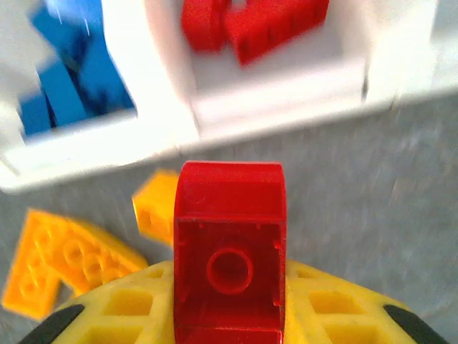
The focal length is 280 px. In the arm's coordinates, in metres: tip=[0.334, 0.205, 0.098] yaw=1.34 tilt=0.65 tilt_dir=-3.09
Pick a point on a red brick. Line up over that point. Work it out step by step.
Red brick: pixel (231, 251)
Going straight down, the gripper lands at: (233, 275)
Error right in the image ~ 0.004 m
Error up in the image ~ 0.009 m
Image right, in the arm's axes = (cos(yaw), sin(yaw)) = (cos(1.34), sin(1.34)) = (0.229, 0.973)
Image up, in the arm's axes = (-sin(yaw), cos(yaw)) = (-0.973, 0.229)
Move = error right * image right + error up * image up = 0.004 * (0.229, 0.973) + 0.009 * (-0.973, 0.229) = (-0.008, 0.006) m
Target = tip + move = (0.334, 0.205) + (-0.008, 0.006) = (0.326, 0.211) m
Length of the move = sqrt((-0.008)**2 + 0.006**2) = 0.010 m
Lined up to begin with (within 0.02 m)? 0.010 < 0.02, so yes
